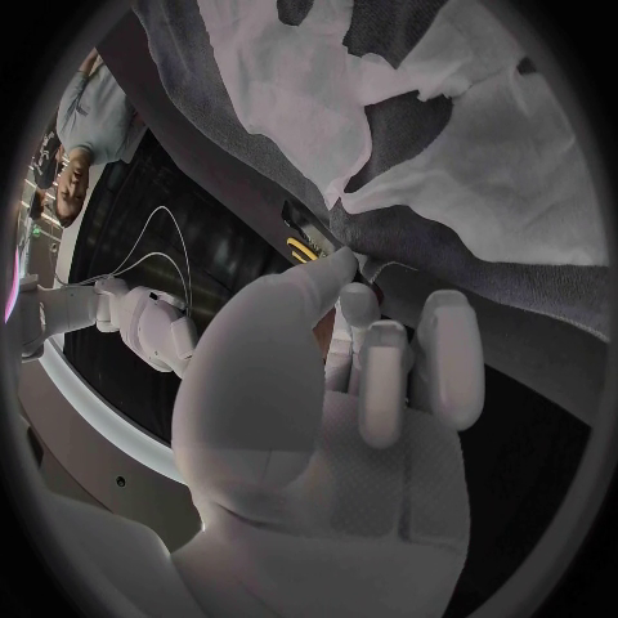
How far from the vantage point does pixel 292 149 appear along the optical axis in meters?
0.098

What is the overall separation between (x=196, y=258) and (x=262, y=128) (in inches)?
39.47

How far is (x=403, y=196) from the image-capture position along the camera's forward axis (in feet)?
0.253

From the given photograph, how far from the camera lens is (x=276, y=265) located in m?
1.073

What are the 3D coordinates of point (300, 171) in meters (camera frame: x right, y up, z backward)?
(-0.008, 0.085, -0.116)

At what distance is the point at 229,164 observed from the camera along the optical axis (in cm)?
19.7

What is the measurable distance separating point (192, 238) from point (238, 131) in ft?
3.178

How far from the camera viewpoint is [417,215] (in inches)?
3.26

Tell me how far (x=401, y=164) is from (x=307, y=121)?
0.052 m

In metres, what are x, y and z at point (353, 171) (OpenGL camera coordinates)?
(0.024, 0.064, -0.086)

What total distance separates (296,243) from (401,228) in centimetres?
23.0

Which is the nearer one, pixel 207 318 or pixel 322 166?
pixel 322 166

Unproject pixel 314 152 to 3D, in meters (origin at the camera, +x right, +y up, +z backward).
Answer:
(0.002, 0.078, -0.090)

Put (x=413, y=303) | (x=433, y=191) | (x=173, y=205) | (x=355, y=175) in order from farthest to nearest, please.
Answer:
(x=173, y=205) > (x=413, y=303) > (x=355, y=175) > (x=433, y=191)

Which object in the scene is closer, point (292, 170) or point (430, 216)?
point (430, 216)

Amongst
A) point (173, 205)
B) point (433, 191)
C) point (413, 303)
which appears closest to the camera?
point (433, 191)

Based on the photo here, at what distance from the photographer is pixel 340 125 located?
0.065 metres

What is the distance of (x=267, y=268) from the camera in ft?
3.498

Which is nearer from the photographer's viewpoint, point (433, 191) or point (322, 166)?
point (433, 191)

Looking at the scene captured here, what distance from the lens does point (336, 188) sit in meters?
0.105

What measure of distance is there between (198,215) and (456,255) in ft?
3.620

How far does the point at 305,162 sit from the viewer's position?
0.102 m
